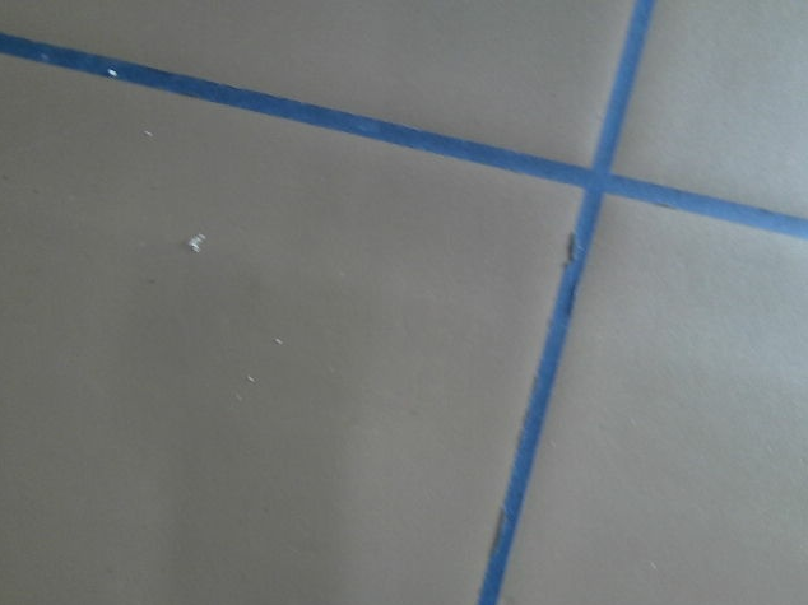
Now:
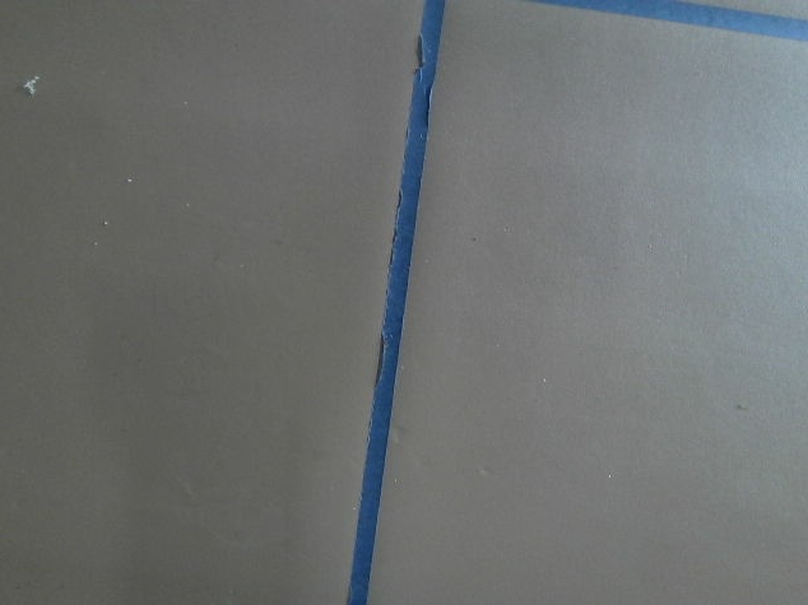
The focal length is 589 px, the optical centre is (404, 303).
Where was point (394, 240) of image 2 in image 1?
[525, 420]
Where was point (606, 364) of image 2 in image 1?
[714, 555]
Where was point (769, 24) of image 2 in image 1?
out of view
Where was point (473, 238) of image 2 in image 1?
[601, 426]
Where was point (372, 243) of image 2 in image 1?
[504, 421]
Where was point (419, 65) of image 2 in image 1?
[569, 260]
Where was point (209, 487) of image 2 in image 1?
out of view
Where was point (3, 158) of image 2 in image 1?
[159, 309]
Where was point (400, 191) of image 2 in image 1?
[536, 375]
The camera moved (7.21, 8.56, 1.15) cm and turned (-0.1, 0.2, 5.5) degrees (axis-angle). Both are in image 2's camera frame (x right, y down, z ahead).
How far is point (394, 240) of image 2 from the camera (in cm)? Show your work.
Same point in image 1: (525, 420)
Lens distortion: small
With the camera's turn undone = (525, 420) rotated by (0.1, -0.2, -5.5) degrees = (533, 407)
Shift in y = 407 - 240 = 167 px
Pixels from centre = 407 - 303 = 104 px
Depth = (focal length · move down - pixels from centre · move ahead) / shift = (589 · 8.56 - 104 · 1.15) / 167 = (5041.84 - 119.6) / 167 = 4922.24 / 167 = 29.5 cm
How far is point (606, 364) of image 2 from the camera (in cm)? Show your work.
Same point in image 1: (714, 555)
Lens distortion: small
With the camera's turn undone = (714, 555) rotated by (0.1, -0.2, -5.5) degrees = (734, 523)
Shift in y = 523 - 364 = 159 px
Pixels from centre = 523 - 303 = 220 px
Depth = (focal length · move down - pixels from centre · move ahead) / shift = (589 · 8.56 - 220 · 1.15) / 159 = (5041.84 - 253) / 159 = 4788.84 / 159 = 30.1 cm
